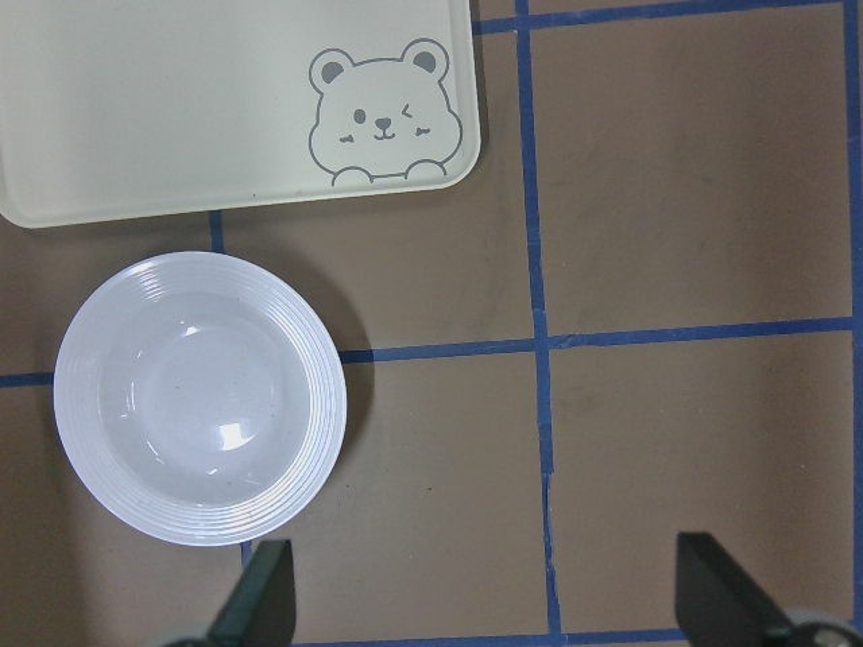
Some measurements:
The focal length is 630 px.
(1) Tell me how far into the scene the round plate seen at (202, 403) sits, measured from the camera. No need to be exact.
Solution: Its depth is about 50 cm.
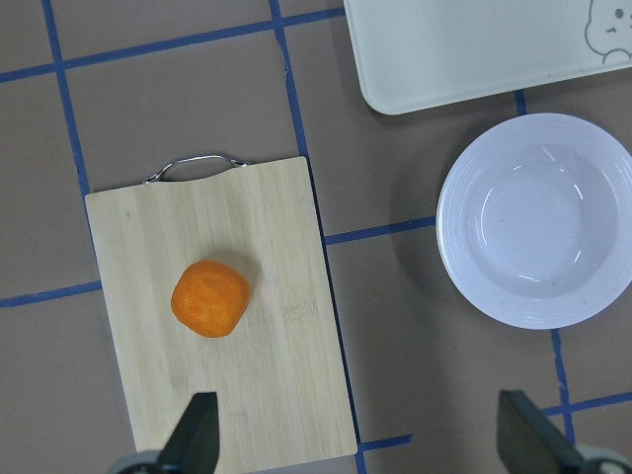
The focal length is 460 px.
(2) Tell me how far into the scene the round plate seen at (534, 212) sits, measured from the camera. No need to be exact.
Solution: Its depth is about 50 cm.
